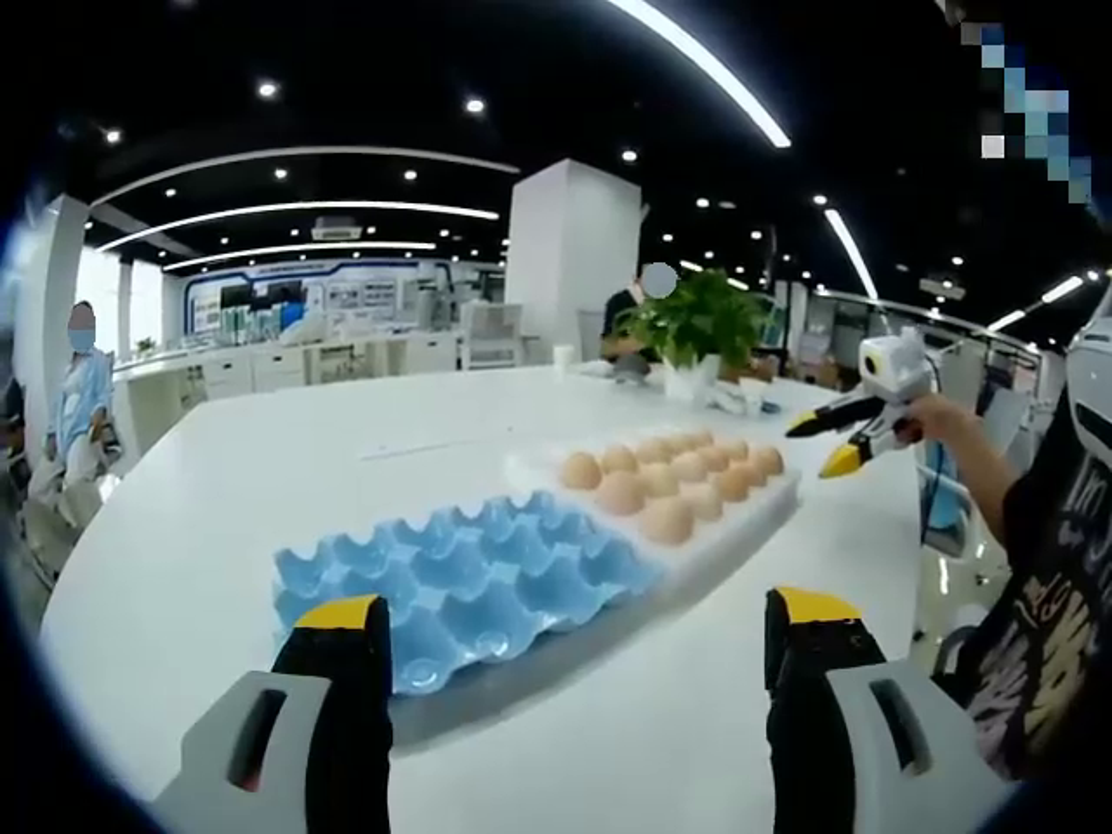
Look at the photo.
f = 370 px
Considering only the brown egg at column 619, row 496 and the potted plant at column 704, row 329, is the potted plant at column 704, row 329 in the foreground or the background?
The background.
Which of the potted plant at column 704, row 329 or the brown egg at column 619, row 496 would a wiper moving upward from the image's bottom border reach sooner?
The brown egg.
